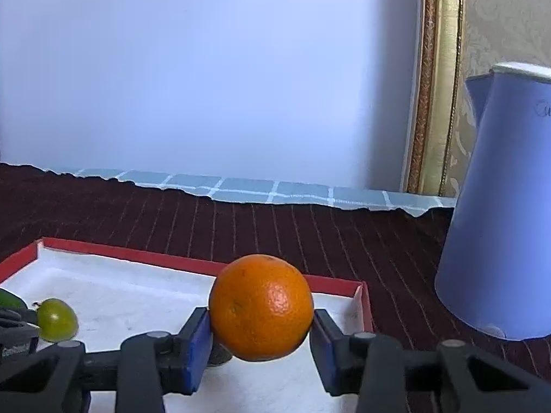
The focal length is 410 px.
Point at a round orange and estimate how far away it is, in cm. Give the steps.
Location: (259, 304)
Edge pixels: (253, 254), (269, 361)
Apparent size = sqrt((269 - 253)^2 + (361 - 254)^2) = 108 px
Real size: about 3.6 cm
Depth = focal length * real size / apparent size = 410 * 3.6 / 108 = 13.7 cm
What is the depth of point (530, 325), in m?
0.291
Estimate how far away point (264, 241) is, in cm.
46.3
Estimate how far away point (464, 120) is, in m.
0.652
